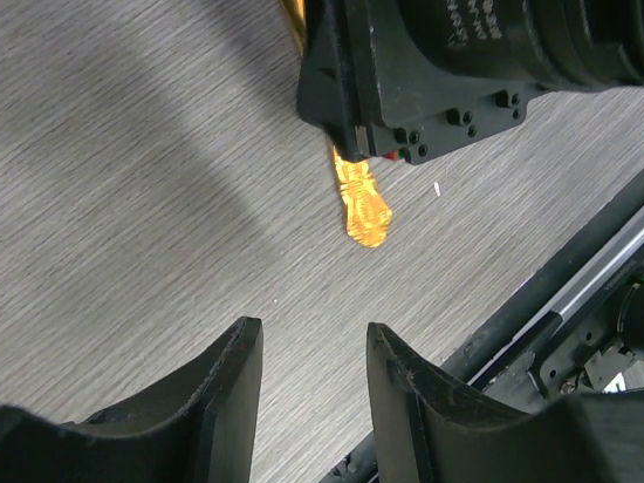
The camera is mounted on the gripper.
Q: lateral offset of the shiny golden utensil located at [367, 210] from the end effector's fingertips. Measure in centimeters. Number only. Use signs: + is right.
2.7
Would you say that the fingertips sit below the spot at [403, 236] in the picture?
yes
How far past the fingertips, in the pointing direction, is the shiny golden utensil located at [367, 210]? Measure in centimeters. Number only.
10.0
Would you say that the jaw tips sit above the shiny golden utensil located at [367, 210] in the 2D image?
no
